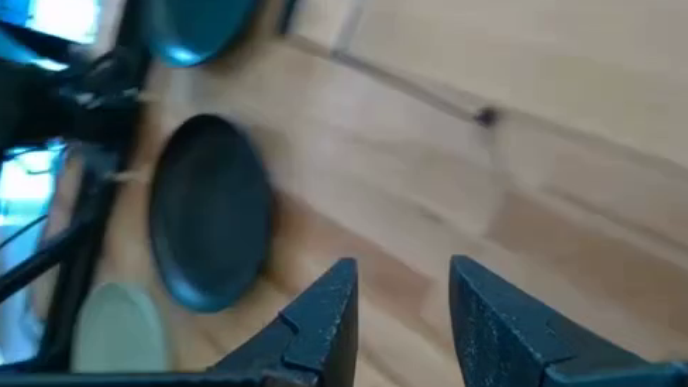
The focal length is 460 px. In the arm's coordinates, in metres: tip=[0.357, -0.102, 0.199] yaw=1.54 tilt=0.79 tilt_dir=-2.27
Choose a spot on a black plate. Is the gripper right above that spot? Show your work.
Black plate: at (209, 205)
Spot straight below the gripper: (596, 255)
Offset right in the picture ≈ -0.364 m
Offset up in the picture ≈ 0.046 m
Picture right, in the arm's axes = (cos(yaw), sin(yaw)) = (cos(1.54), sin(1.54)) = (0.031, 1.000)
Picture up, in the arm's axes = (-sin(yaw), cos(yaw)) = (-1.000, 0.031)
Move = offset right × picture right + offset up × picture up = -0.364 × (0.031, 1.000) + 0.046 × (-1.000, 0.031) = (-0.057, -0.363) m
Target = tip + move = (0.357, -0.102) + (-0.057, -0.363) = (0.300, -0.465) m
Length of the move = √((-0.057)² + (-0.363)²) = 0.367 m
Lined up (within 0.02 m)? 0.367 ≥ 0.02, so no
